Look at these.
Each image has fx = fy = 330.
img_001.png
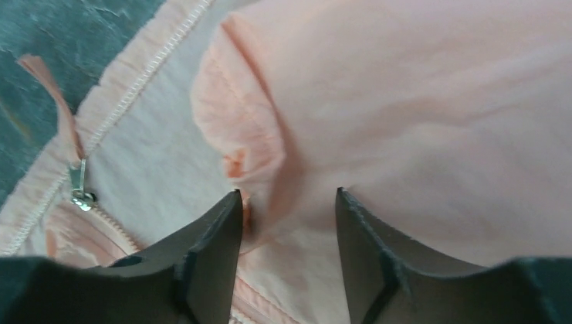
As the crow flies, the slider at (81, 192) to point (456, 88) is 200 mm.
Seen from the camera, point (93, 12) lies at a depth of 187 mm.
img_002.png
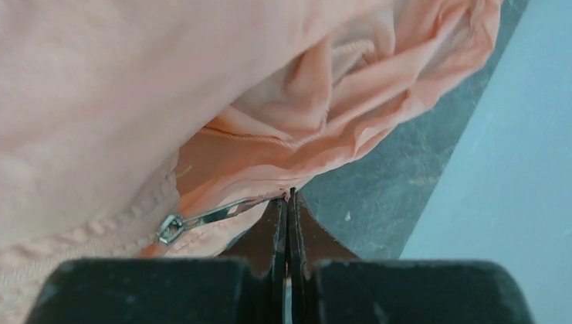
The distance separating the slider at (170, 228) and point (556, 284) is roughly 383 mm.
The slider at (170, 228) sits 164 mm from the camera.
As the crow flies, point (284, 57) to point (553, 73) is 369 mm.
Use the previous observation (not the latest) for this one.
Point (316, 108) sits 153 mm from the camera.
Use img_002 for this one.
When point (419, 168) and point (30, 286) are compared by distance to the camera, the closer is point (30, 286).
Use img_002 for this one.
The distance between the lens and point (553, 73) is 365 mm.
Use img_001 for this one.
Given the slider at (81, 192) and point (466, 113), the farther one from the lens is the slider at (81, 192).
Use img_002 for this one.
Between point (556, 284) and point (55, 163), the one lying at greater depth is point (556, 284).
